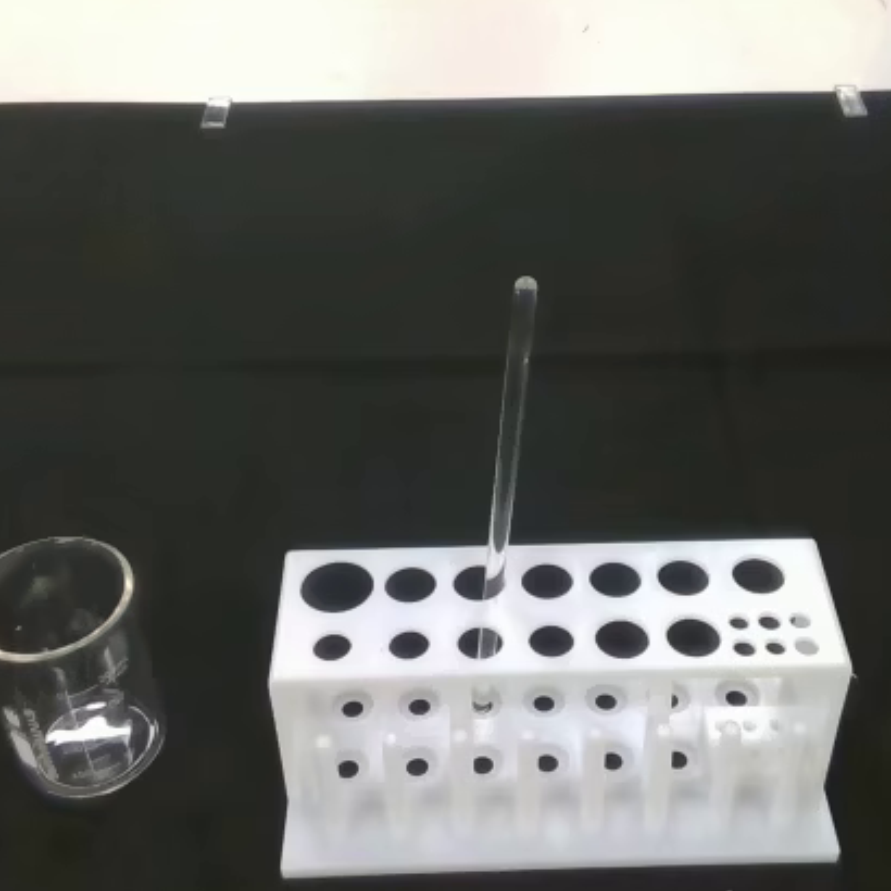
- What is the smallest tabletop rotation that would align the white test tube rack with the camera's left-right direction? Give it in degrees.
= 0
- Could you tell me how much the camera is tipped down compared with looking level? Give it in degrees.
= 42
